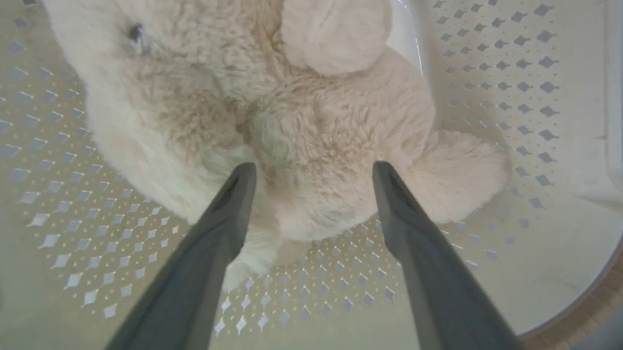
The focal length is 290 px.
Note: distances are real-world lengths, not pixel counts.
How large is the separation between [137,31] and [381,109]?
0.106 m

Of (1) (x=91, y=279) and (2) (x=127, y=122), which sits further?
(1) (x=91, y=279)

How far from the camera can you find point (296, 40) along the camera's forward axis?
0.369ft

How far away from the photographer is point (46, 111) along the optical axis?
0.164 meters

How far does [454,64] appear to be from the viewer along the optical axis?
0.202 m

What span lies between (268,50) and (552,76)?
0.137m

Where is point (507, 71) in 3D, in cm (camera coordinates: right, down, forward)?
(11.3, -5.9, 15.9)

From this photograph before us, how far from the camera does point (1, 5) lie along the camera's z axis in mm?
126

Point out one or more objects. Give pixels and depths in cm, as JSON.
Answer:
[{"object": "basket", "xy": [517, 64], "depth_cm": 15.1}, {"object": "plush laundry", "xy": [254, 100], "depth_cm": 12.5}]

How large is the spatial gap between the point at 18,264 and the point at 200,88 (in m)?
0.132

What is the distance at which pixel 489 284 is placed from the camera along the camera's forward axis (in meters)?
0.156

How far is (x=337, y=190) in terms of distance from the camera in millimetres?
142

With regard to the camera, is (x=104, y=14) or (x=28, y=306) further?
(x=28, y=306)

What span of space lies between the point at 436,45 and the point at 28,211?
0.274 meters

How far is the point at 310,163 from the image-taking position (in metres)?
0.138

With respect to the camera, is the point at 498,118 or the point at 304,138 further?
the point at 498,118

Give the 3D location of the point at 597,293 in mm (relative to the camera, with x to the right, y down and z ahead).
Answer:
(122, 51, 119)

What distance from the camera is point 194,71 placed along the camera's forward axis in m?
0.110
